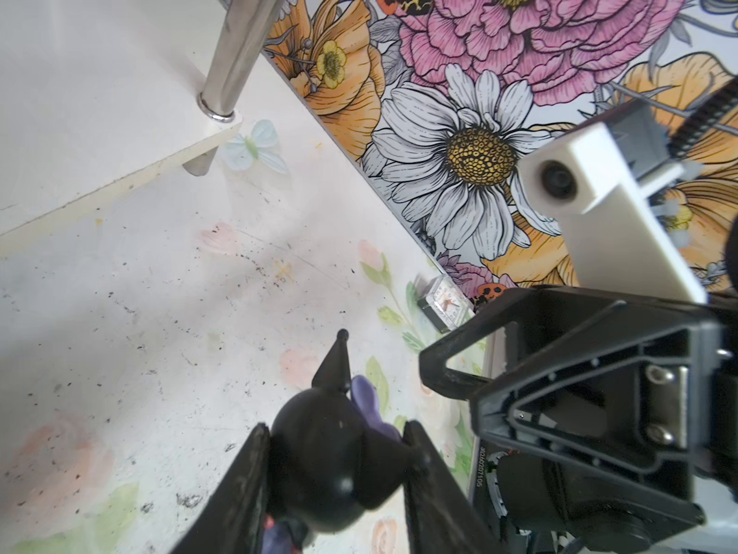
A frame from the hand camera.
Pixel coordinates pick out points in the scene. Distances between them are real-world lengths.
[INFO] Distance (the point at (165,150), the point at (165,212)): 67 mm
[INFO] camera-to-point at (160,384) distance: 190 mm
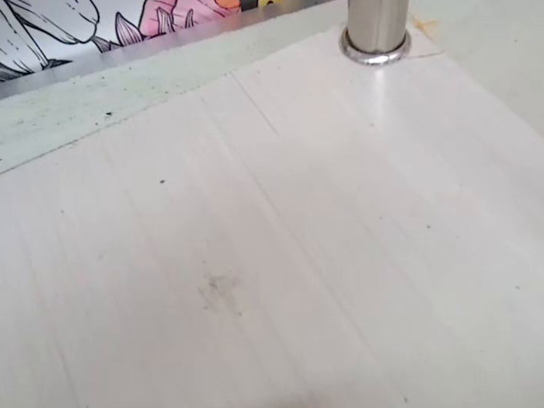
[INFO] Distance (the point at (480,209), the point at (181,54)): 238 mm
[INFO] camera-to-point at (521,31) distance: 330 mm
